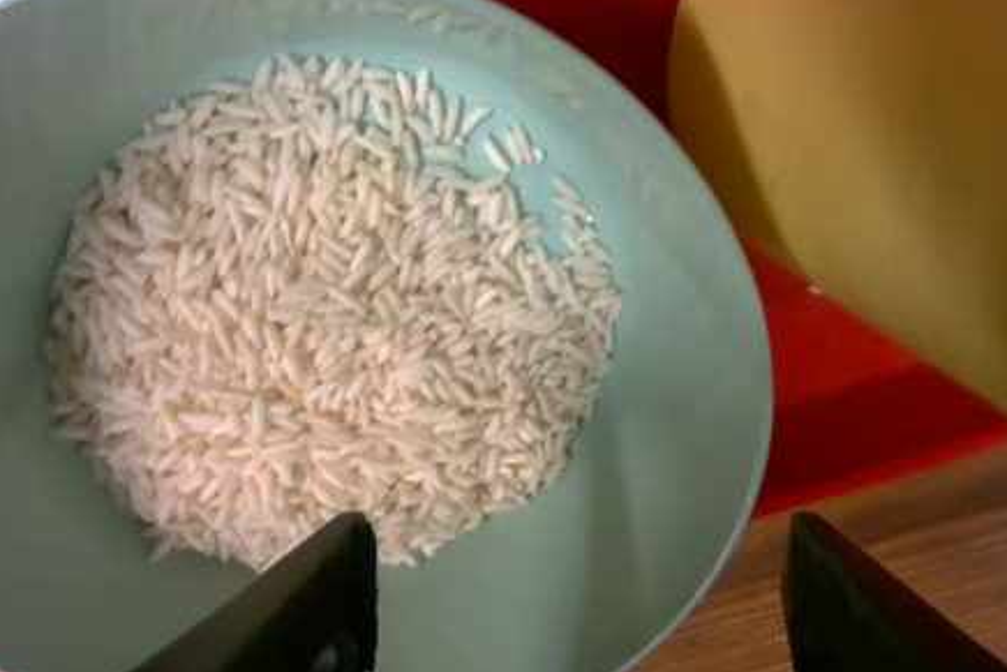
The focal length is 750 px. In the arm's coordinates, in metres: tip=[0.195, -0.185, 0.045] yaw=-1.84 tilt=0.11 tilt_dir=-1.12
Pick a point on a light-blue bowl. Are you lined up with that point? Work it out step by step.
Light-blue bowl: pixel (12, 98)
Spot straight below the gripper: (559, 377)
Gap right in the image ≈ -0.065 m
Gap up in the image ≈ 0.055 m
Image right, in the arm's axes = (cos(yaw), sin(yaw)) = (cos(-1.84), sin(-1.84)) = (-0.266, -0.964)
Image up, in the arm's axes = (-sin(yaw), cos(yaw)) = (0.964, -0.266)
Move = gap right · image right + gap up · image up = -0.065 · (-0.266, -0.964) + 0.055 · (0.964, -0.266) = (0.070, 0.048) m
Goal = tip + move = (0.195, -0.185) + (0.070, 0.048) = (0.265, -0.137) m
Distance to move = √(0.070² + 0.048²) = 0.085 m
Lined up (within 0.02 m)? 0.085 ≥ 0.02, so no
